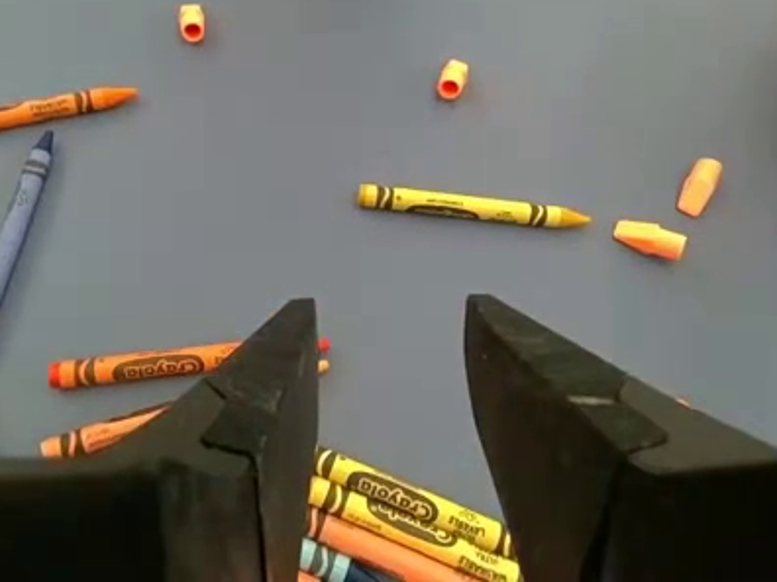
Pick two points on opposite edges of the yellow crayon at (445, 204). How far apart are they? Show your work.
Physical span ≈ 9.2 cm
Edges: (357, 195), (589, 220)
Apparent span = √((589 - 357)² + (220 - 195)²) = 233 px
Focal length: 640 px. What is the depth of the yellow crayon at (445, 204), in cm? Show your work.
Depth = focal length · physical span / apparent span = 640 · 9.2 / 233 = 25.3 cm
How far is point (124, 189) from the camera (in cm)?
24.6
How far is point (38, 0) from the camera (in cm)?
29.0
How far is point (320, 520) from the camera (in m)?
0.191
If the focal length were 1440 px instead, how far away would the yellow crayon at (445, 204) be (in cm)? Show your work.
Depth = focal length · physical span / apparent span = 1440 · 9.2 / 233 = 56.9 cm
